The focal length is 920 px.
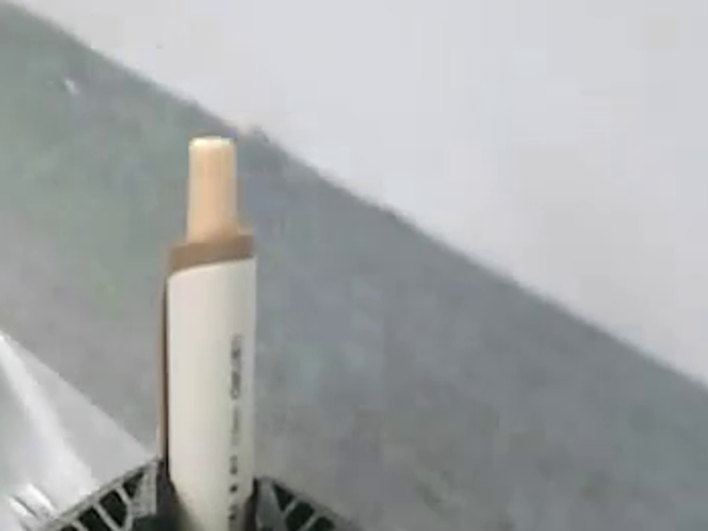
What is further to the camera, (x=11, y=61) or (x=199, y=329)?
(x=11, y=61)

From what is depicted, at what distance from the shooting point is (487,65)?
0.45m

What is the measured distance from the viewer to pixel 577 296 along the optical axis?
1.571 feet

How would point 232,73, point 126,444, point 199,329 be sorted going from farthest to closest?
point 232,73 > point 126,444 > point 199,329

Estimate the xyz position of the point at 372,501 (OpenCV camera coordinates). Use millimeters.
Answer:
(8, 98, 380)

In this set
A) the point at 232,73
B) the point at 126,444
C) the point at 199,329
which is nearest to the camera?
the point at 199,329

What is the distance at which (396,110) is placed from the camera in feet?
1.63

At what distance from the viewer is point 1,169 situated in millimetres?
517

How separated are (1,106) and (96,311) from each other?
19.8 cm

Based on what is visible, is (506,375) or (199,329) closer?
(199,329)

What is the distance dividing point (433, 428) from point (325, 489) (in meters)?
0.06

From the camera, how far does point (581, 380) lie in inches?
17.67

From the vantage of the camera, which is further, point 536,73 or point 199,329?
point 536,73

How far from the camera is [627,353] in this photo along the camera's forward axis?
46.7 cm

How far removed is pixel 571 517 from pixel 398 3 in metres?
0.26

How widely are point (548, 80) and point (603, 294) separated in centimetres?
10.9

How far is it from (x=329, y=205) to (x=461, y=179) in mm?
78

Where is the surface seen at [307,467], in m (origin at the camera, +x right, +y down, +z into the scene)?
(-0.020, 0.086, 0.389)

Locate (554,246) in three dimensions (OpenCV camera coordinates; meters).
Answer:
(0.099, -0.009, 0.476)

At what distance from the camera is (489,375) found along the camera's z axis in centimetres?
44.4

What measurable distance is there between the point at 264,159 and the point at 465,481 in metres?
0.24

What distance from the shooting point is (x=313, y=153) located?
0.54 metres

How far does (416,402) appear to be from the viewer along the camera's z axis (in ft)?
1.40
